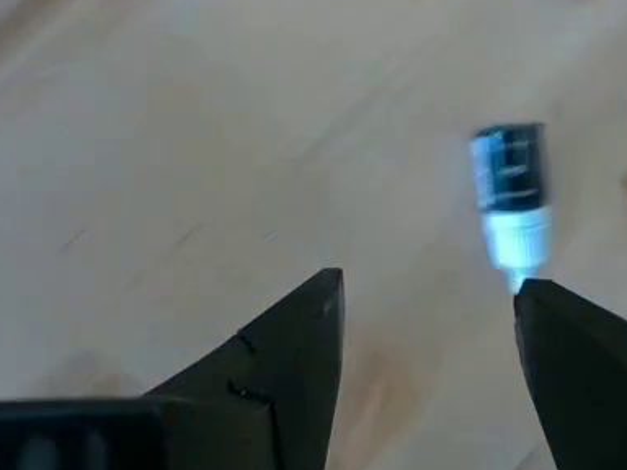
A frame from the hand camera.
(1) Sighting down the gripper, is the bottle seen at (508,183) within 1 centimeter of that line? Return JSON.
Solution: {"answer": false}
